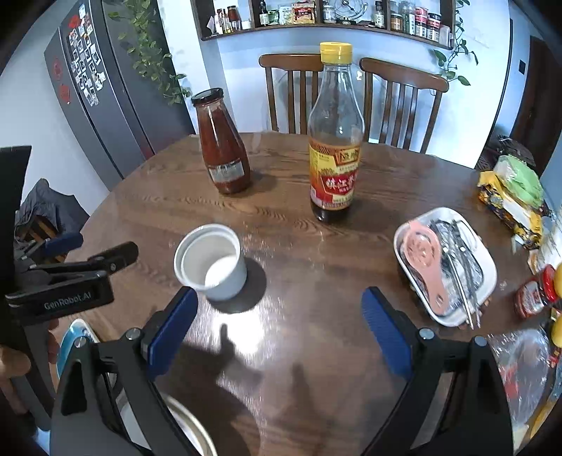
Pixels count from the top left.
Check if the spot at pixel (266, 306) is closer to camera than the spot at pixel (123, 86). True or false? True.
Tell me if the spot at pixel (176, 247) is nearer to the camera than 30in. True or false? True.
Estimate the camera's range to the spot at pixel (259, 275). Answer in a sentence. The spot at pixel (259, 275) is at a depth of 11.0in.
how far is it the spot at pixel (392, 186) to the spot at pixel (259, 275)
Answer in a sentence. Going straight from the spot at pixel (392, 186) to the spot at pixel (259, 275) covers 11.1in.
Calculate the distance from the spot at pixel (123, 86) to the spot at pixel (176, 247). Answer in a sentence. The 3D distance between the spot at pixel (123, 86) and the spot at pixel (176, 247) comes to 42.3in.
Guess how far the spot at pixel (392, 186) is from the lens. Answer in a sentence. From where the picture was taken, the spot at pixel (392, 186) is about 14.0in away.
